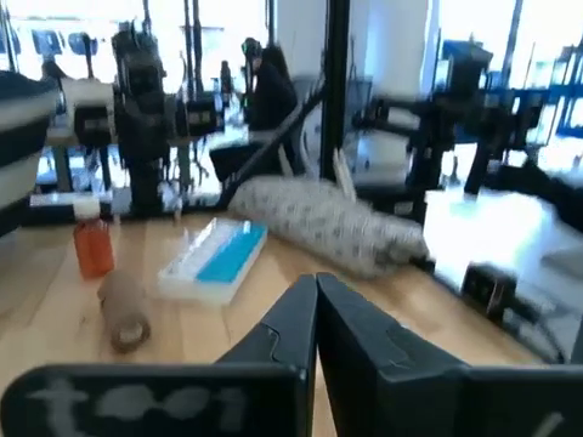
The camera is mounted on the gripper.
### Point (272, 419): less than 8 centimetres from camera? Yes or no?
Yes.

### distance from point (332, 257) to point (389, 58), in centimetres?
398.9 centimetres.

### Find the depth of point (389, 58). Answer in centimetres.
403.9 centimetres.

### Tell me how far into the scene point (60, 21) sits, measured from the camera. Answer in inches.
139.7 inches.

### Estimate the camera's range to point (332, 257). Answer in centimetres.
54.7 centimetres.

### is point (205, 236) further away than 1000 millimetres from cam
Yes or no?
No.

